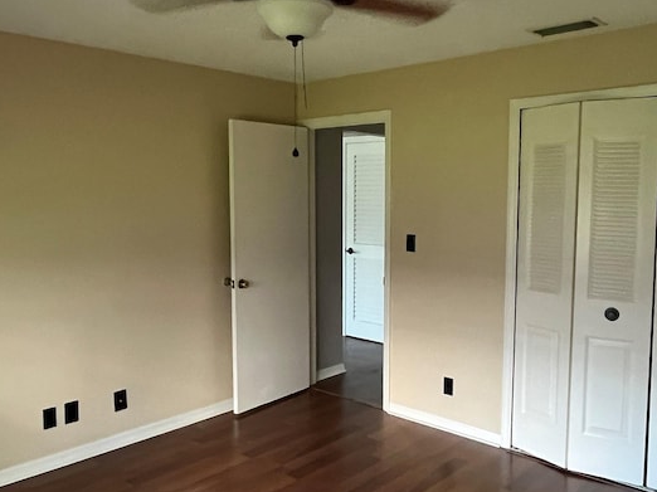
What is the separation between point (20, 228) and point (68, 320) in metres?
0.56

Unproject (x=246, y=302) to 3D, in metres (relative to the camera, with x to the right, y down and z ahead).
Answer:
(-0.54, 0.37, 3.93)

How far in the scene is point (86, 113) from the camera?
324 cm

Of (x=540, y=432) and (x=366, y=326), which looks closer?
(x=540, y=432)

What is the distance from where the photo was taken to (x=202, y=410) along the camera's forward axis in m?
3.92

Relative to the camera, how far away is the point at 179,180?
3688mm

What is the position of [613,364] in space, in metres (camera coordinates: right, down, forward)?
(1.43, 0.59, 2.99)

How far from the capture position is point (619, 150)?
289cm

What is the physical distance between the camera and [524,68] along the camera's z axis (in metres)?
3.24

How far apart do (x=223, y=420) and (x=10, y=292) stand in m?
1.56

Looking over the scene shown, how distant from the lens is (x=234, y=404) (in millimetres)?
3955

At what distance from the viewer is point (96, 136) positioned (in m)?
3.29

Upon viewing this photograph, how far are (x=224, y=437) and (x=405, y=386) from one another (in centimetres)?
119

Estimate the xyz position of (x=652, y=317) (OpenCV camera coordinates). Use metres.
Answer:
(1.56, 0.34, 2.85)

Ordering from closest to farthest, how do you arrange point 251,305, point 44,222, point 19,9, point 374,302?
point 19,9, point 44,222, point 251,305, point 374,302

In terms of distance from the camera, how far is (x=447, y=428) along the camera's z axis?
370 cm

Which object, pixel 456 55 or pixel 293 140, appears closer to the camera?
pixel 456 55

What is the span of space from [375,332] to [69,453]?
10.5 ft

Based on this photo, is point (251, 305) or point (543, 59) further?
point (251, 305)

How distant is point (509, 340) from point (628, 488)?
3.01 ft

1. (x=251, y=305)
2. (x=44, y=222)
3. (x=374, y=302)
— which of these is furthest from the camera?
(x=374, y=302)

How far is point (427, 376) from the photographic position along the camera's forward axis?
12.4ft

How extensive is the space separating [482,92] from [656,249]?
4.16 feet
